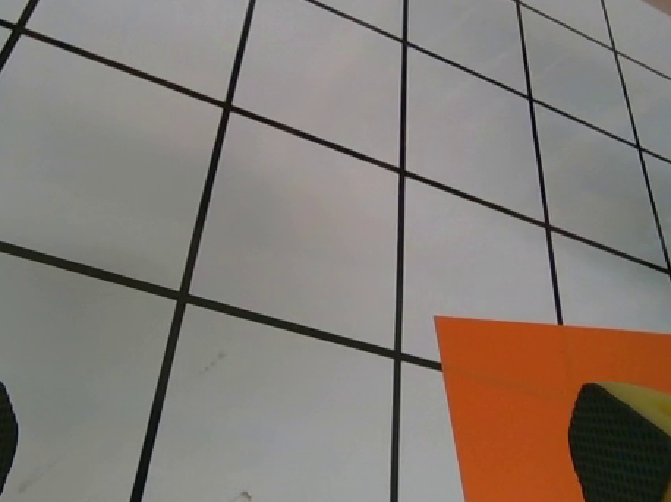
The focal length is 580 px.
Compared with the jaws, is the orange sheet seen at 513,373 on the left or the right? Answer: right
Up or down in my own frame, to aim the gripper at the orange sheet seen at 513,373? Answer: down
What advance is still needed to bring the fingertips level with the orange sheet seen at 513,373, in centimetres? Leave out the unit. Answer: 14.3
